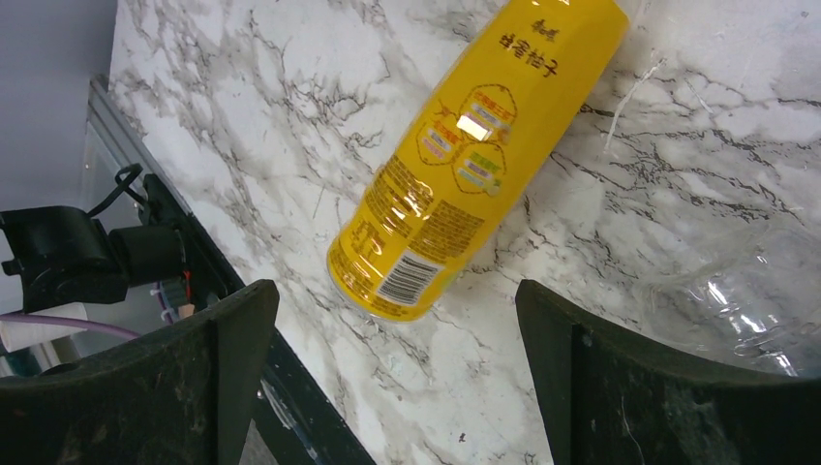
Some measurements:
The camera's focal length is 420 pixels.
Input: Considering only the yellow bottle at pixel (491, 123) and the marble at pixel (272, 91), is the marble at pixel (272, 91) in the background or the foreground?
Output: the background
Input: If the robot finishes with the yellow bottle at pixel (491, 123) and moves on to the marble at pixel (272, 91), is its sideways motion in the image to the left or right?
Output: left
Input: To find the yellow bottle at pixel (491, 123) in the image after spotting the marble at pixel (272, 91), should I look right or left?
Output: right
